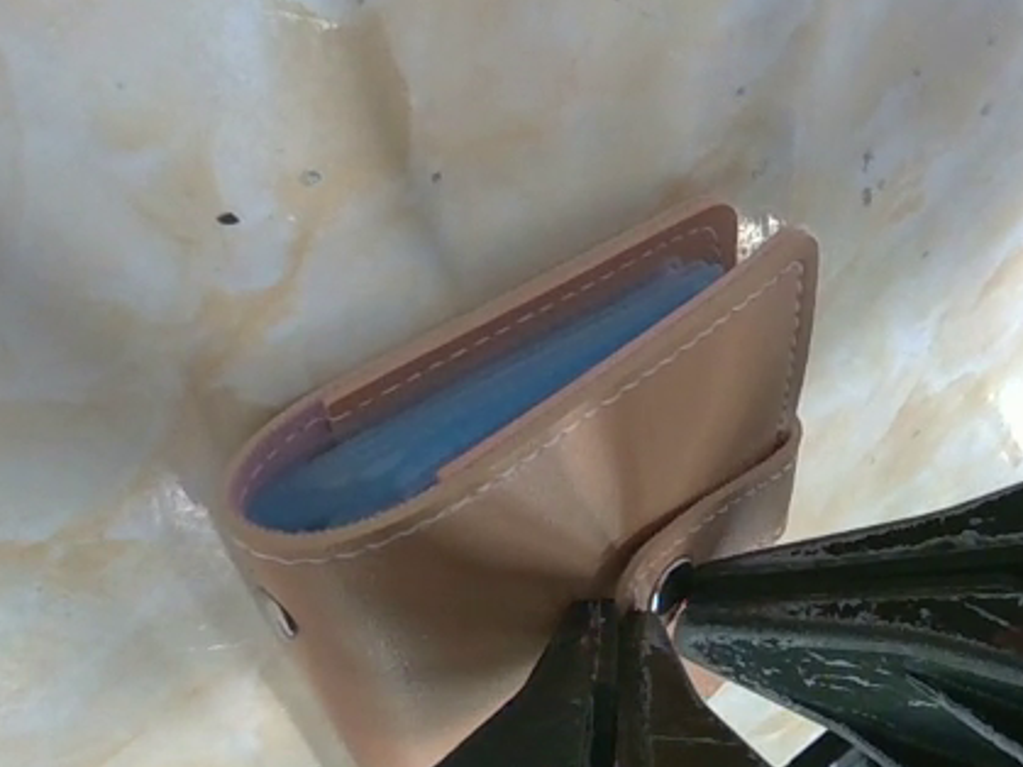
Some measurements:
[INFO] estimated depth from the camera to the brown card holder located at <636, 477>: 5.1 inches.
